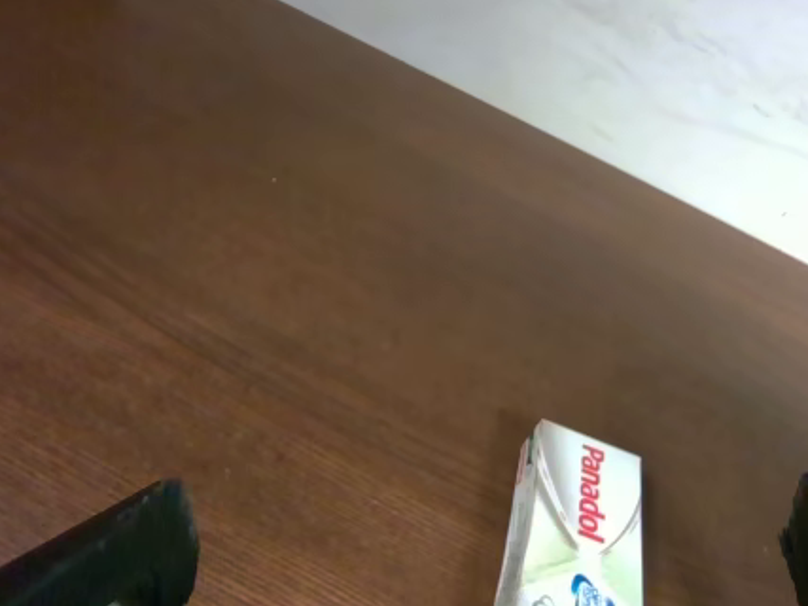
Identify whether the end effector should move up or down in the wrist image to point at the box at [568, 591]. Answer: down
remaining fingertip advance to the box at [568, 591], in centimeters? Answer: 8.1 cm
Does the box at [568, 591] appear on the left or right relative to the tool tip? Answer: right
